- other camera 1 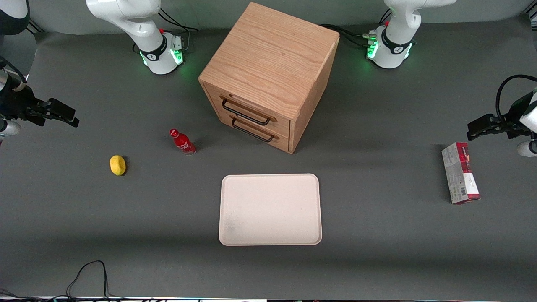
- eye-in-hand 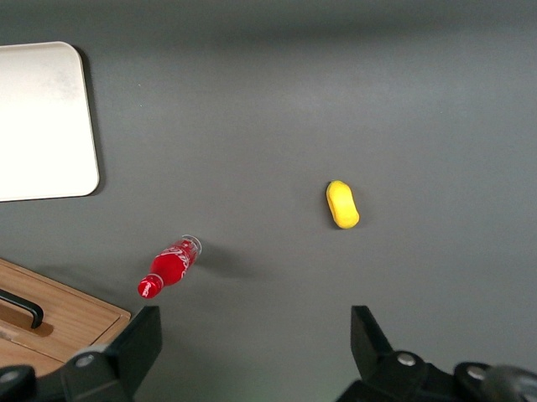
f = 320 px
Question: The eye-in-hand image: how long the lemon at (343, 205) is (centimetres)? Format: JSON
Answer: {"value_cm": 8.7}

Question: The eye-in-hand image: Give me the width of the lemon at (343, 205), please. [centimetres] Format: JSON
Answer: {"value_cm": 4.4}

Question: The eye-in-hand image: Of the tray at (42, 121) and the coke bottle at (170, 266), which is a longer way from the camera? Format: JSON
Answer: {"value": "tray"}

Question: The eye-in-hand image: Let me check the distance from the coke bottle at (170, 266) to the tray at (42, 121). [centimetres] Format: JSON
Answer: {"value_cm": 36.4}

